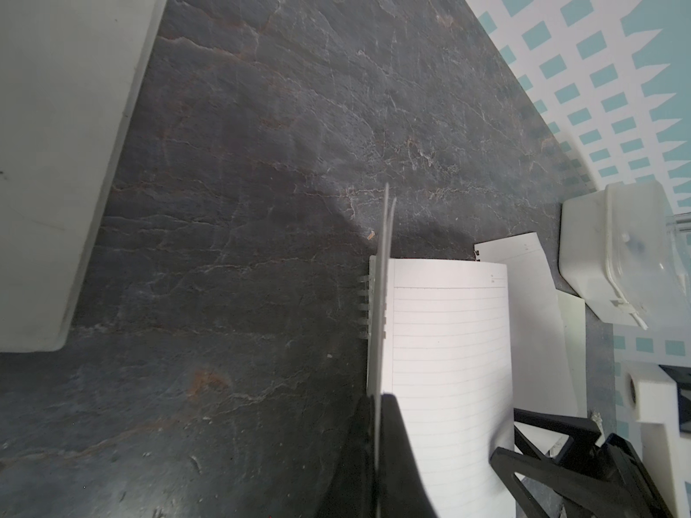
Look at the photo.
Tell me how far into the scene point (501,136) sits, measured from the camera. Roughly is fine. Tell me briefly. The z-distance from the camera to point (501,136) is 15 inches.
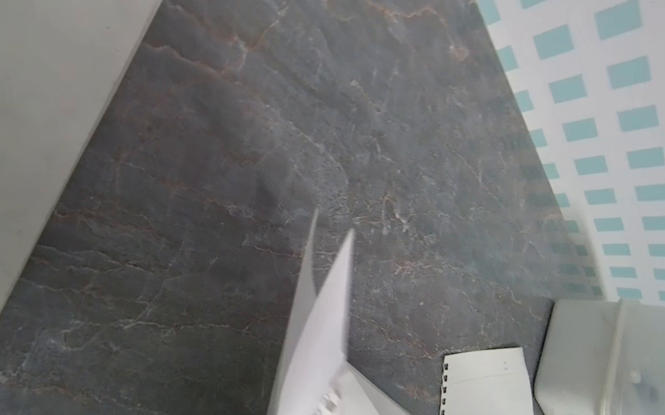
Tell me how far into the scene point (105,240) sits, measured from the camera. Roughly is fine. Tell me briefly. The z-distance from the camera to point (105,240) is 6 inches.
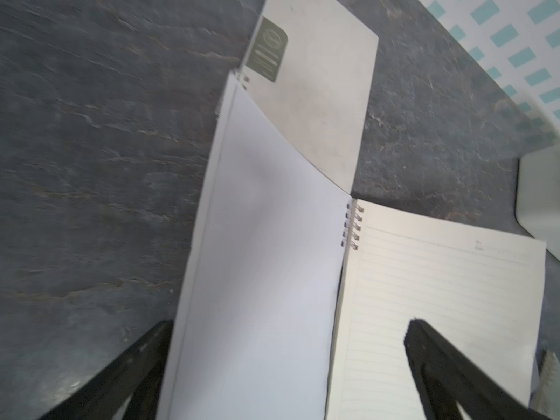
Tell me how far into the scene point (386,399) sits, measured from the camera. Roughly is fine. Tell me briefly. The z-distance from the camera to point (386,399) is 9 inches.
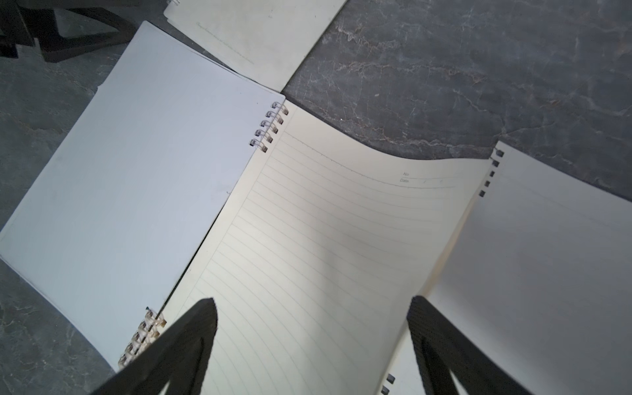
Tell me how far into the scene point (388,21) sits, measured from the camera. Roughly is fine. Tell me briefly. The z-distance from the camera to point (388,21) is 9 inches.
